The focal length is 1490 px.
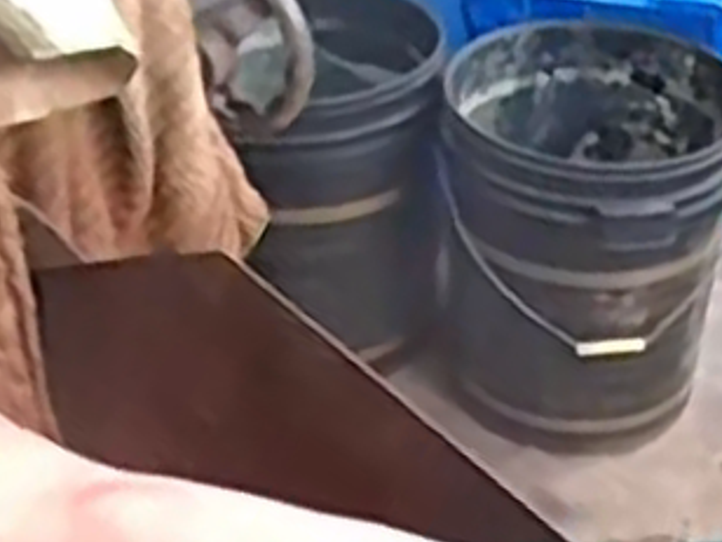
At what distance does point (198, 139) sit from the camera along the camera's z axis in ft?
2.302

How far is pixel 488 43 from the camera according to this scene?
1.951m

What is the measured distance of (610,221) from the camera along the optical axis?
1658 mm

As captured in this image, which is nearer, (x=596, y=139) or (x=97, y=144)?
(x=97, y=144)

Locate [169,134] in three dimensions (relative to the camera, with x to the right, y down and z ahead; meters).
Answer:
(-0.087, -0.062, 0.690)

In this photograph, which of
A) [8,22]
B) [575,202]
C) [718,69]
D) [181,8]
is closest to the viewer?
[8,22]

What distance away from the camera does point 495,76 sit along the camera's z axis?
197.3 centimetres

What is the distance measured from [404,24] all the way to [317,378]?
1.571 m

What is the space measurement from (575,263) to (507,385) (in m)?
0.252

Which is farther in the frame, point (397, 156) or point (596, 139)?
point (596, 139)

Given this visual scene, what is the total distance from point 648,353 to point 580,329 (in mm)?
99

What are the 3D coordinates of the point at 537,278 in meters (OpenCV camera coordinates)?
(0.211, 0.008, 1.761)

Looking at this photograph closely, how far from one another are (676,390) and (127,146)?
4.374 ft

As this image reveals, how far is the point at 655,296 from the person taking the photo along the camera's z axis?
5.721 ft

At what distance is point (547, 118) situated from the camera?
6.628 feet

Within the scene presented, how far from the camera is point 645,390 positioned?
186.1 centimetres

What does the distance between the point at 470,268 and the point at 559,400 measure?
0.207 meters

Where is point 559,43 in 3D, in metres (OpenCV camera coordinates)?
(0.262, -0.301, 1.959)

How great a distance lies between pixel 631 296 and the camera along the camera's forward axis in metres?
1.743

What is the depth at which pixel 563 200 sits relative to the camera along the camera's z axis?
5.478 feet

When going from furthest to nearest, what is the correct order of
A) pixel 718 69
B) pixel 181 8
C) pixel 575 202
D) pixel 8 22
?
pixel 718 69 > pixel 575 202 > pixel 181 8 > pixel 8 22

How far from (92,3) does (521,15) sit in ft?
4.869

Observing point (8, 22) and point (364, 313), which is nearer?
point (8, 22)
